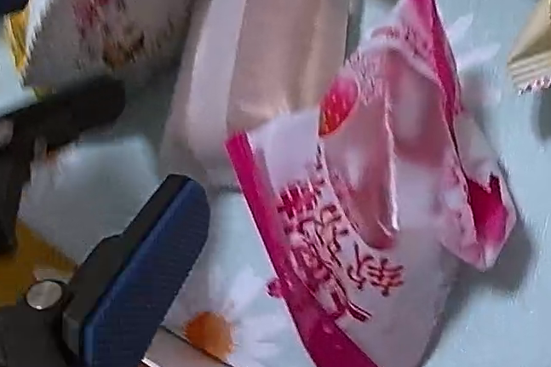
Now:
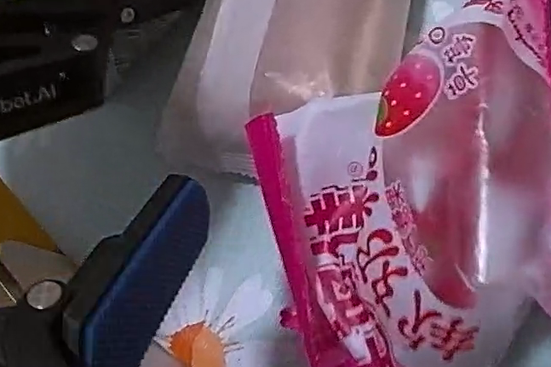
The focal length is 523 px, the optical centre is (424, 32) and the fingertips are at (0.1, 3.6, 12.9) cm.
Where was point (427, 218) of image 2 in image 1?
[358, 192]
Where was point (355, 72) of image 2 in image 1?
[305, 93]
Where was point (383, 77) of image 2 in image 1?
[323, 94]
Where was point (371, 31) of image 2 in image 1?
[315, 59]
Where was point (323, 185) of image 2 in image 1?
[288, 181]
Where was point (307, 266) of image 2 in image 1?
[283, 244]
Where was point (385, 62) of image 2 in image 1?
[326, 82]
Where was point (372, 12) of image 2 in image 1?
[314, 45]
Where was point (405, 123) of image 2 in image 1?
[337, 126]
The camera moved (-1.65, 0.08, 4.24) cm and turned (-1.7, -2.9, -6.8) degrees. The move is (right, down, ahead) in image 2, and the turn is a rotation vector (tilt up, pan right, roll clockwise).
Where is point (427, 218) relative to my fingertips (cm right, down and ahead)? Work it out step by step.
In image 1: (358, 192)
Lens distortion: too large to triangulate
Depth by eye ≈ 10.1 cm
Right of the camera ≈ 0.1 cm
Down from the camera ≈ 3.8 cm
From the fingertips = (right, down, depth) - fingertips = (0.1, 3.8, 10.1) - (0.1, 3.6, 12.9) = (0.0, 0.2, -2.8) cm
If I closed now, would that point be between the fingertips? maybe
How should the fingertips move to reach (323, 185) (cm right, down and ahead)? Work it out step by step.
In image 1: (288, 181)
Lens distortion: too large to triangulate
Depth by eye ≈ 11.7 cm
Right of the camera ≈ -2.4 cm
Down from the camera ≈ 3.6 cm
From the fingertips = (right, down, depth) - fingertips = (-2.4, 3.6, 11.7) - (0.1, 3.6, 12.9) = (-2.5, 0.0, -1.2) cm
If I closed now, would that point be between the fingertips? maybe
